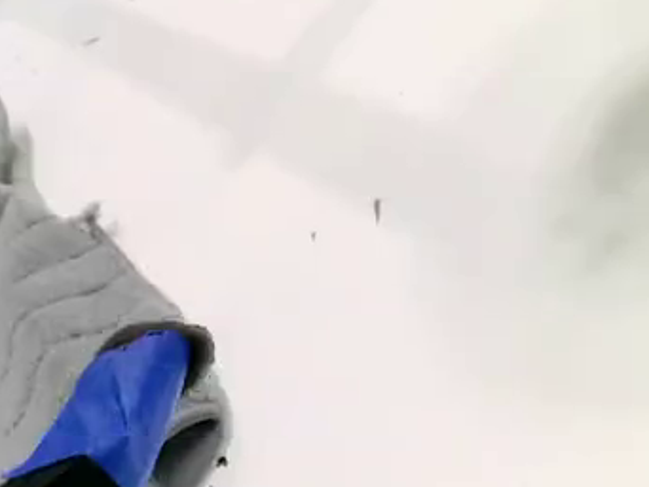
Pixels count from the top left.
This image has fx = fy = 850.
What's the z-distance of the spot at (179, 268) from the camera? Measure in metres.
About 0.290 metres.
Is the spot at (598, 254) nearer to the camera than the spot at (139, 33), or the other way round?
The spot at (598, 254).
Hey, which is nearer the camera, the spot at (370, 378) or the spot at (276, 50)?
The spot at (370, 378).
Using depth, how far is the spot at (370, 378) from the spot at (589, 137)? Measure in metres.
About 0.083 metres.
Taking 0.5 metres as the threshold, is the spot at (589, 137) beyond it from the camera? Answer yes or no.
No.
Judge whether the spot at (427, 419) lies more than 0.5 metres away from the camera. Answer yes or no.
No.
